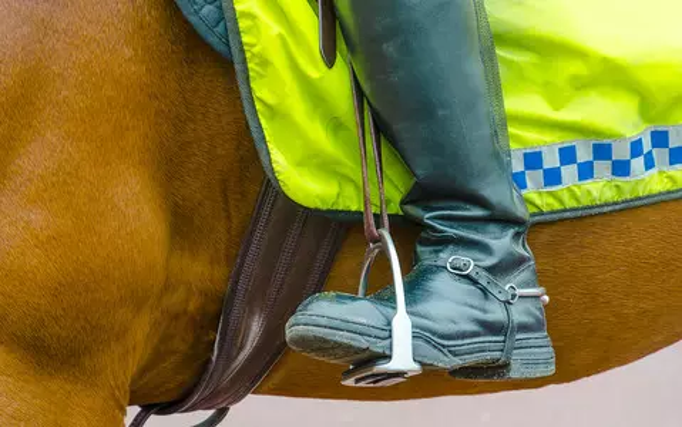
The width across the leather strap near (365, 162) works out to 0.02 m.
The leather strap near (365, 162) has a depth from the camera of 1.88 m.
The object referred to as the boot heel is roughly 0.11 m long.
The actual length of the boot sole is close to 0.28 m.
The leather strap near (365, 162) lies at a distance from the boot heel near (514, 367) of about 0.28 m.
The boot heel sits 1.93 m from the camera.
